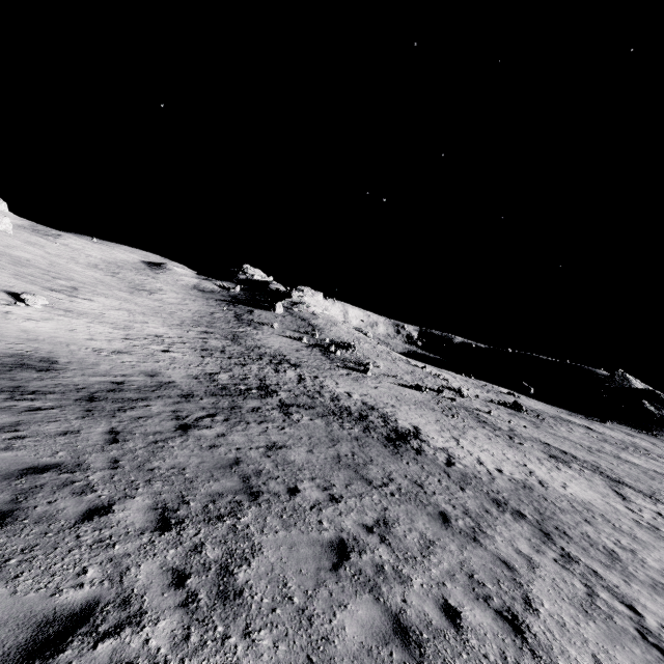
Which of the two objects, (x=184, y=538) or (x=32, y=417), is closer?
(x=184, y=538)

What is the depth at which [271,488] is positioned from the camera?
26.2ft

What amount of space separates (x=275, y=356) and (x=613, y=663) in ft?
118

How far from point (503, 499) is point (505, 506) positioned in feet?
2.76

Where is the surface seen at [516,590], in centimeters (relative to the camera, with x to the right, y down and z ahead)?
(351, 493, 632)

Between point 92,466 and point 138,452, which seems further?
point 138,452

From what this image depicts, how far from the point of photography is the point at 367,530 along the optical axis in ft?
23.5

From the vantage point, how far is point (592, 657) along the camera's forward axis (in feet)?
16.7

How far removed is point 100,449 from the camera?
7809 millimetres

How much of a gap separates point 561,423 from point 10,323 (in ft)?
231

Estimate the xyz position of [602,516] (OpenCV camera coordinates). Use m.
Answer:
(11.52, 7.85, 14.16)

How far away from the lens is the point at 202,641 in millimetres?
3600

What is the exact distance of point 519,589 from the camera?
6.40 metres

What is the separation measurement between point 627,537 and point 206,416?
16337 millimetres

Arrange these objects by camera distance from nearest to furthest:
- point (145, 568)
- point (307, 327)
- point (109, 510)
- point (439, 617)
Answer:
point (145, 568)
point (439, 617)
point (109, 510)
point (307, 327)

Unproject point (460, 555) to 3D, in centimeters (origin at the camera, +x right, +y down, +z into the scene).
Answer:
(274, 478, 710)

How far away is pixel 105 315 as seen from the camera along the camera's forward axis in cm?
3105

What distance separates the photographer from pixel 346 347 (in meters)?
66.9

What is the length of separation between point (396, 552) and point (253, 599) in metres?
3.28

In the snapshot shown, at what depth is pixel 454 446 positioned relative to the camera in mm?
19953

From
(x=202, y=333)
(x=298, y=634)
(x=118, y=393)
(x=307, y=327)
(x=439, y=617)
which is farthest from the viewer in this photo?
(x=307, y=327)

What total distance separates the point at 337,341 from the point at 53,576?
66022mm

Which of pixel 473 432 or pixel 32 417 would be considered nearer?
pixel 32 417
